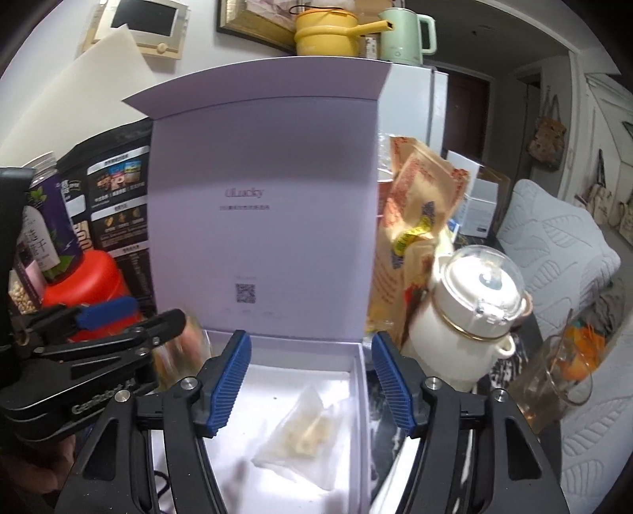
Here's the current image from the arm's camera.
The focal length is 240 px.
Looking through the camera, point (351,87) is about 6 inches away.
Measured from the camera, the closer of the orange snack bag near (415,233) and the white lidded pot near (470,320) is the white lidded pot.
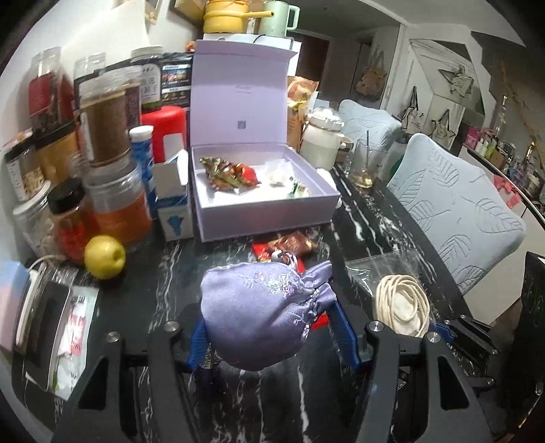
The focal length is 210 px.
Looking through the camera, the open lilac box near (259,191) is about 15 inches away.
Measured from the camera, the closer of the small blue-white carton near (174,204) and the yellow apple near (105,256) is the yellow apple.
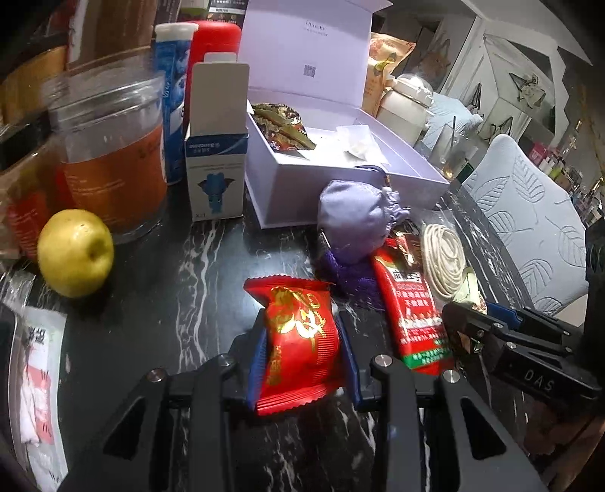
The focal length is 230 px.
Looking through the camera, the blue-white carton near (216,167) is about 5 inches away.
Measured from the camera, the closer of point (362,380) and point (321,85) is point (362,380).
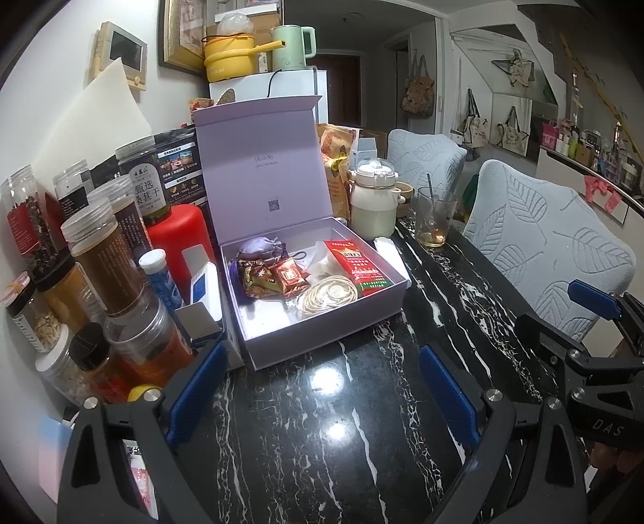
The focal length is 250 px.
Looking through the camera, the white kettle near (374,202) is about 17 inches away.
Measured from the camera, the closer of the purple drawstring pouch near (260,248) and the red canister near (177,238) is the red canister.
